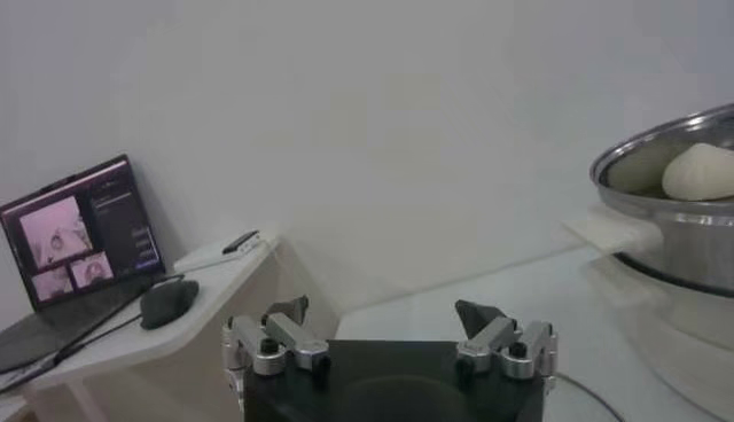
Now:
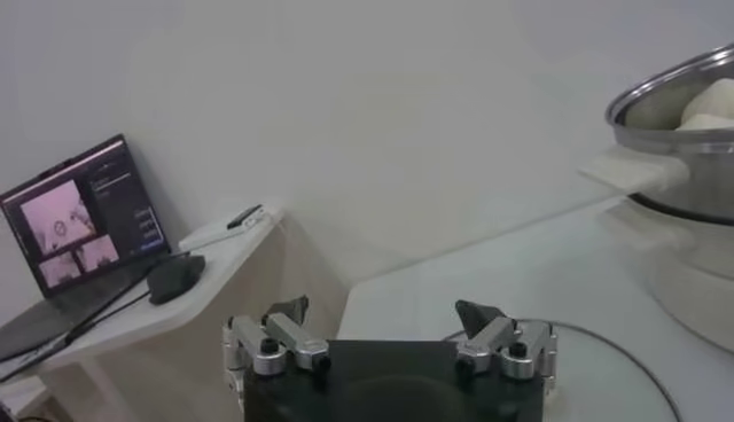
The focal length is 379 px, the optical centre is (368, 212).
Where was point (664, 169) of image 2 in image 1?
[640, 233]
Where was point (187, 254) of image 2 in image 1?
[181, 276]
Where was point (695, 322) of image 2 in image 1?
[672, 378]
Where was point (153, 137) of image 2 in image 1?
[156, 158]
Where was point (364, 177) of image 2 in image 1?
[360, 209]
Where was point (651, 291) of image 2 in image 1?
[633, 342]
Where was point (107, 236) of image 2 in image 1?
[103, 253]
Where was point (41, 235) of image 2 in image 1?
[37, 248]
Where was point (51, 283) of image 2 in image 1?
[42, 297]
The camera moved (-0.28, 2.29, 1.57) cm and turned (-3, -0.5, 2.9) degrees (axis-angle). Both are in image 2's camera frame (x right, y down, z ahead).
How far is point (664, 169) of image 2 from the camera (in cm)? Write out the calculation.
Same point in image 1: (640, 233)
Lens distortion: small
Without the rotation = (640, 233) rotated by (3, 0.5, -2.9) degrees = (645, 199)
Disparity in y = 199 − 169 = 30 px
Pixels from centre = 199 − 212 = -13 px
Depth = (focal length × move down − pixels from centre × move ahead) / disparity = (379 × 2.29 − (-13) × 1.57) / 30 = (867.91 − (-20.41)) / 30 = 888.32 / 30 = 29.6 cm
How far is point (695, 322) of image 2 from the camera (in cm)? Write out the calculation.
Same point in image 1: (672, 378)
Lens distortion: small
Without the rotation = (672, 378) rotated by (3, 0.5, -2.9) degrees = (679, 341)
Disparity in y = 341 − 322 = 19 px
Pixels from centre = 341 − 212 = 129 px
Depth = (focal length × move down − pixels from centre × move ahead) / disparity = (379 × 2.29 − 129 × 1.57) / 19 = (867.91 − 202.53) / 19 = 665.38 / 19 = 35.0 cm
